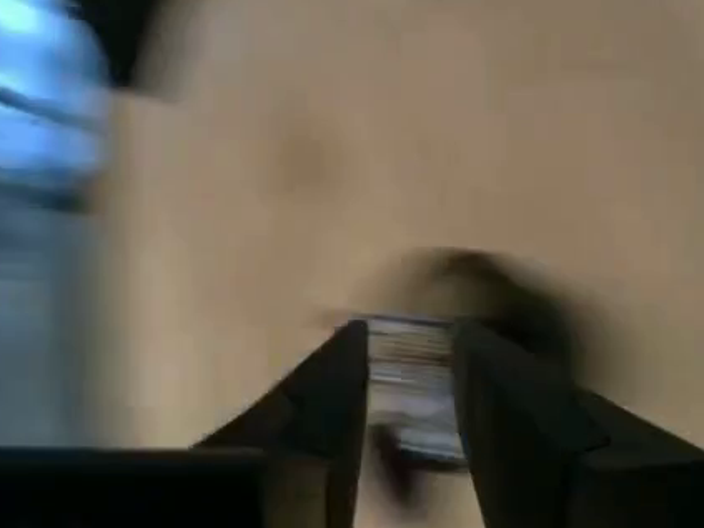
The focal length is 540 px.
point [634, 29] or point [228, 293] nearer to camera
=> Point [634, 29].
point [361, 85] or point [473, 134] nearer to camera
=> Point [473, 134].
point [14, 402] or point [458, 252] nearer to camera
=> Point [458, 252].
What's the length of the vector from point [458, 252] to point [228, 293]?
=> ~203 millimeters.
Please report the distance between the lens and point [435, 37].
=> ~373 millimeters.
what is distance between point [473, 134] and point [14, 402]
=> ~2603 millimeters.
Find the distance between point [435, 37] and point [634, 29].
=> ~129 millimeters.
